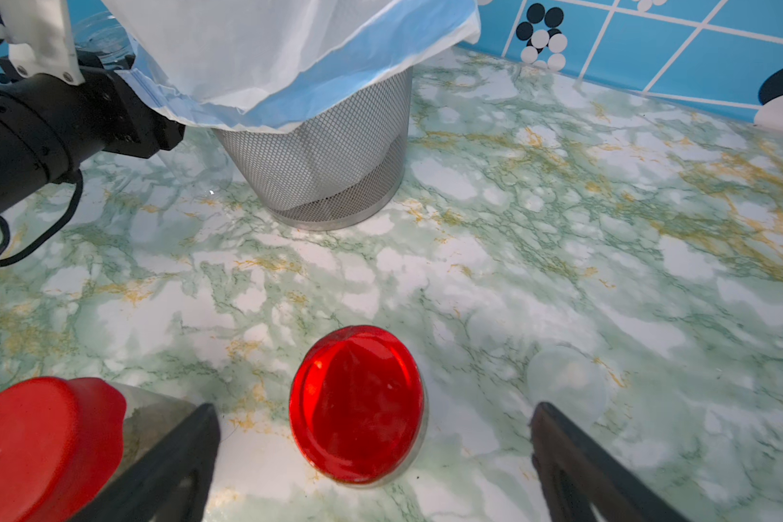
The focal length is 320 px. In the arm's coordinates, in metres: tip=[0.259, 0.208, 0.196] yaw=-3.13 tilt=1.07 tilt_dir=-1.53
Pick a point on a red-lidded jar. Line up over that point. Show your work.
Red-lidded jar: pixel (359, 407)
Spot straight below the gripper: (374, 439)
Error right in the picture ~ -0.007 m
Error up in the picture ~ 0.012 m
Picture right, in the arm's axes = (cos(yaw), sin(yaw)) = (cos(-3.13), sin(-3.13)) = (-1.000, -0.012)
Picture up, in the arm's axes = (-sin(yaw), cos(yaw)) = (0.012, -1.000)
Move = error right * picture right + error up * picture up = -0.007 * (-1.000, -0.012) + 0.012 * (0.012, -1.000) = (0.007, -0.012) m
Goal = tip + move = (0.259, 0.208) + (0.007, -0.012) = (0.266, 0.196) m
Length of the move = sqrt(0.007**2 + (-0.012)**2) = 0.014 m
Lined up before the move (within 0.02 m)? 0.014 < 0.02, so yes
